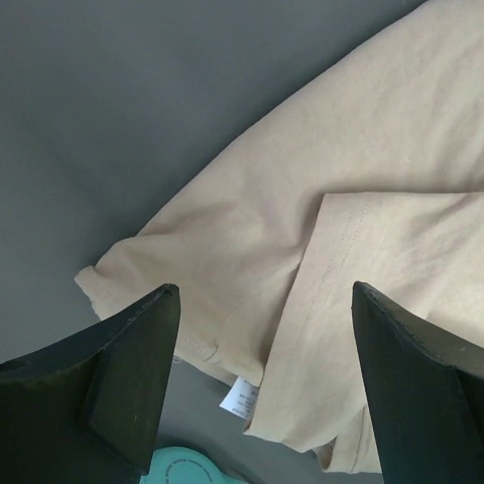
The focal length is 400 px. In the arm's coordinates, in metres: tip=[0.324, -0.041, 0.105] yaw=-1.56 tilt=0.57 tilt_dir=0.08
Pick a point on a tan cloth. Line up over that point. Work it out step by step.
Tan cloth: at (415, 173)
Going straight down, the gripper lands at: (272, 233)
Gap right in the image ~ 0.081 m
Gap up in the image ~ 0.033 m
Image right, in the arm's axes = (cos(yaw), sin(yaw)) = (cos(-1.56), sin(-1.56)) = (0.011, -1.000)
Image up, in the arm's axes = (-sin(yaw), cos(yaw)) = (1.000, 0.011)
Move = gap right * image right + gap up * image up = 0.081 * (0.011, -1.000) + 0.033 * (1.000, 0.011) = (0.034, -0.081) m
New position = tip + move = (0.324, -0.041) + (0.034, -0.081) = (0.358, -0.122) m
Distance to move = sqrt(0.034**2 + (-0.081)**2) = 0.088 m
Lined up before the move (within 0.02 m)? 0.088 >= 0.02, so no
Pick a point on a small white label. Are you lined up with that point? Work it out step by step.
Small white label: at (239, 402)
Going straight down, the gripper lands at: (272, 233)
Gap right in the image ~ -0.022 m
Gap up in the image ~ -0.117 m
Image right, in the arm's axes = (cos(yaw), sin(yaw)) = (cos(-1.56), sin(-1.56)) = (0.011, -1.000)
Image up, in the arm's axes = (-sin(yaw), cos(yaw)) = (1.000, 0.011)
Move = gap right * image right + gap up * image up = -0.022 * (0.011, -1.000) + (-0.117) * (1.000, 0.011) = (-0.117, 0.021) m
New position = tip + move = (0.324, -0.041) + (-0.117, 0.021) = (0.207, -0.020) m
Distance to move = sqrt((-0.117)**2 + 0.021**2) = 0.119 m
Lined up (within 0.02 m)? 0.119 >= 0.02, so no
